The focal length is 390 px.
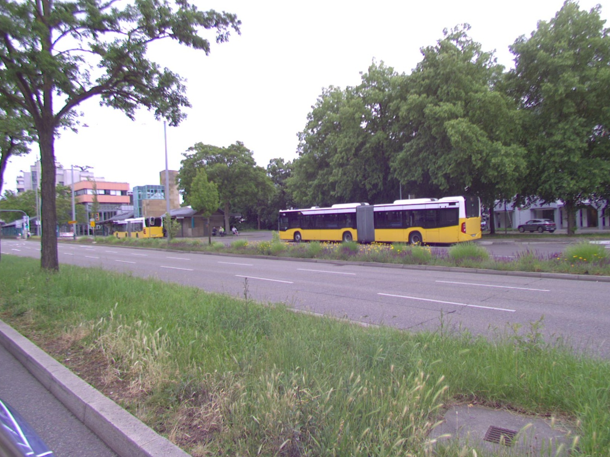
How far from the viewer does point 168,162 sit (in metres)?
34.9

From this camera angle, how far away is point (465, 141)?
23.7 metres

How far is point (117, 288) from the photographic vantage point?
7626 mm

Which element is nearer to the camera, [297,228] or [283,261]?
[283,261]

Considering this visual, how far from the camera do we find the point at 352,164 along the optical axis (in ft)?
105

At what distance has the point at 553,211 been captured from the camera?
51.6 meters

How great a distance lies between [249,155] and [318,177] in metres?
17.1

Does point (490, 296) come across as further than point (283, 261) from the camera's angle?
No

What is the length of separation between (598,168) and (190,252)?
2817cm

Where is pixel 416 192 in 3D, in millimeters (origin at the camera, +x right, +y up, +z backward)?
(9063, 2886, -31193)

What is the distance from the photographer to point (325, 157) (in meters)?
38.4

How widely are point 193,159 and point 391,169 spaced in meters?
31.2

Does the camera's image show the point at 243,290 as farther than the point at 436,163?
No

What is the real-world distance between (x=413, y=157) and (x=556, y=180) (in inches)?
378

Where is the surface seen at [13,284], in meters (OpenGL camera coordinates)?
(-6.75, -1.25, -9.27)

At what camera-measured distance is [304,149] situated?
125ft

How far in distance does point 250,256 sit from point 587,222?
1833 inches

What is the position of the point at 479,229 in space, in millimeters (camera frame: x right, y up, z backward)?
(11084, -80, -24156)

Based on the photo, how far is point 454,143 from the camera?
22.9m

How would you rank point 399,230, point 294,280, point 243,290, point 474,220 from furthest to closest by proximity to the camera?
point 399,230, point 474,220, point 294,280, point 243,290

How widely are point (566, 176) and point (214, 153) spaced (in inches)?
1543

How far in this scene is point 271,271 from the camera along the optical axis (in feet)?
48.6

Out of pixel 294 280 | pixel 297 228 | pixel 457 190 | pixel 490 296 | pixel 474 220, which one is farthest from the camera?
pixel 297 228
